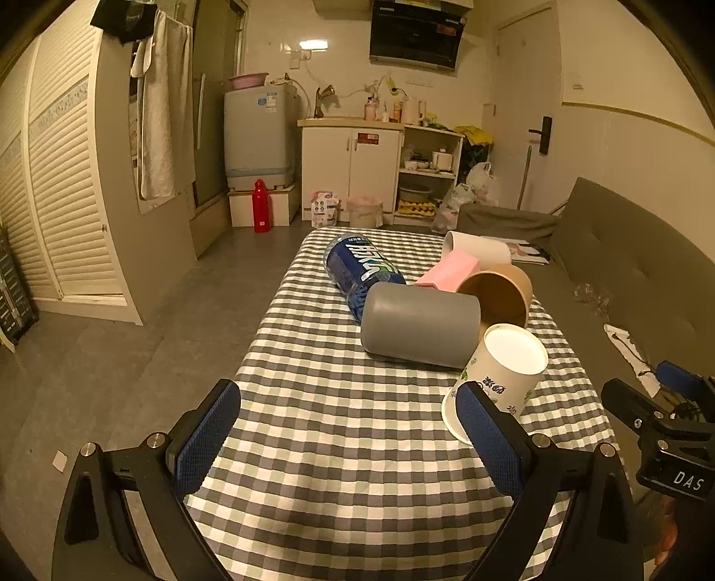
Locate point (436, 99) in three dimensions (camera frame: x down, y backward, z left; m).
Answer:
(-1.756, -1.761, -0.759)

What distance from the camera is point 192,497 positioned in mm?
135

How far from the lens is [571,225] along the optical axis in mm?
913

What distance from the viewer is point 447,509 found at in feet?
0.46

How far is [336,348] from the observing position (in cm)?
27.3

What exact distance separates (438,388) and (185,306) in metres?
1.24

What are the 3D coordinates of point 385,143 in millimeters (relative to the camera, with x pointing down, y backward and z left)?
(-1165, -1712, -271)

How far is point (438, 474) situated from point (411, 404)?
0.225 feet

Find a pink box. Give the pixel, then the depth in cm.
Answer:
(447, 271), 30.7 cm

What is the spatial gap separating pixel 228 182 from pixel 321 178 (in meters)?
0.71

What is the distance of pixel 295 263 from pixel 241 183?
173.9cm

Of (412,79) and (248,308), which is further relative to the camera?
(412,79)

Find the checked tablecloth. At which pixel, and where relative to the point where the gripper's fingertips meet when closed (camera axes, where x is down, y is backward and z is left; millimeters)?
(340, 429), offset (61, -68, 5)

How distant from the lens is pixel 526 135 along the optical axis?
130.0 cm

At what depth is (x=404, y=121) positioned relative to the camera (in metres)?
1.73

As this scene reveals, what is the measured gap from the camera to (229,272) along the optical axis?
140.0 cm

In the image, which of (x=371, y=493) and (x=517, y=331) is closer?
(x=371, y=493)

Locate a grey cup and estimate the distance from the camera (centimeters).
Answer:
(420,326), 22.6 centimeters

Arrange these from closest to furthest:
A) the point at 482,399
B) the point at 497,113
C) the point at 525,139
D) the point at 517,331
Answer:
the point at 482,399
the point at 517,331
the point at 525,139
the point at 497,113

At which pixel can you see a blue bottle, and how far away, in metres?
(362, 273), 0.273 metres

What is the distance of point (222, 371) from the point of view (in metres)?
0.86
